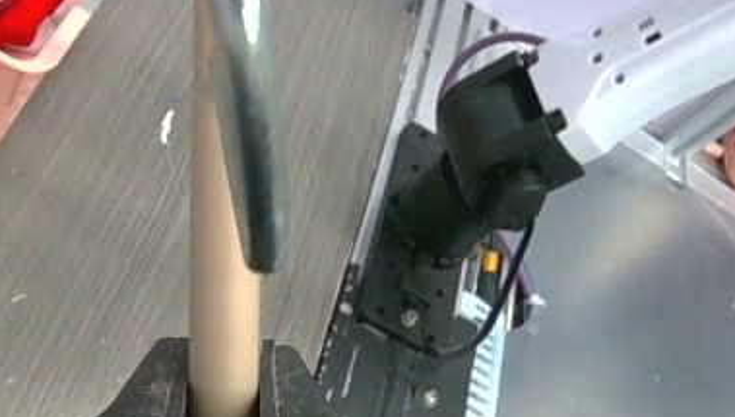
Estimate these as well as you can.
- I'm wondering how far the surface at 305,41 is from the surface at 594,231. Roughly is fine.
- 0.29 metres
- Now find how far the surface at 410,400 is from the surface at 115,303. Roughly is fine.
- 0.20 metres
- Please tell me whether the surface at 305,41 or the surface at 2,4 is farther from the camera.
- the surface at 305,41
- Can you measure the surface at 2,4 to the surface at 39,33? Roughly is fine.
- 0.05 metres
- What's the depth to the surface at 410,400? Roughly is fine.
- 0.54 metres
